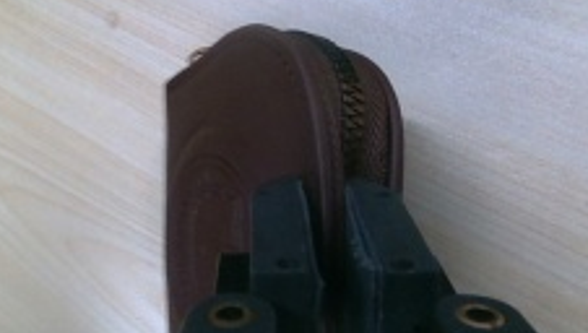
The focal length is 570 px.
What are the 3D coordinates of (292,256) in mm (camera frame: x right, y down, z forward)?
(0, 13, 80)

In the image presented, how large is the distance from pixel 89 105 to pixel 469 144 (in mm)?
132

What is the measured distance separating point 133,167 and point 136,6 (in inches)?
2.21

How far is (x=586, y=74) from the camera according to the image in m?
0.148

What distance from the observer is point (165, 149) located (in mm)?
192

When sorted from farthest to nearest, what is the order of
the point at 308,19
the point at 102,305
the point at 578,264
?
1. the point at 102,305
2. the point at 308,19
3. the point at 578,264

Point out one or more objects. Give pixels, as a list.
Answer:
- dark brown pouch (240,162)

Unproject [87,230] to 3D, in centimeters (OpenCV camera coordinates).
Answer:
(-7.6, 2.3, 20.3)

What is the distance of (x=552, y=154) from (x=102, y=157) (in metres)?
0.146

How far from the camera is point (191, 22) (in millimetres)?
189

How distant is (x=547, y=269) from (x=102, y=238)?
0.475ft

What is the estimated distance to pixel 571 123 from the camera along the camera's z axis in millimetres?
149

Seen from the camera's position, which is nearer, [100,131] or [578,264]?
[578,264]

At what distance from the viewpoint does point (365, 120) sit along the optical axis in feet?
0.373

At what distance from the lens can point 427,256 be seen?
80 millimetres

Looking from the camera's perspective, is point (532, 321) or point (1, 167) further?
point (1, 167)

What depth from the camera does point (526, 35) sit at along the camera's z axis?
0.153 meters

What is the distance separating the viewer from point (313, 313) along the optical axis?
77 millimetres
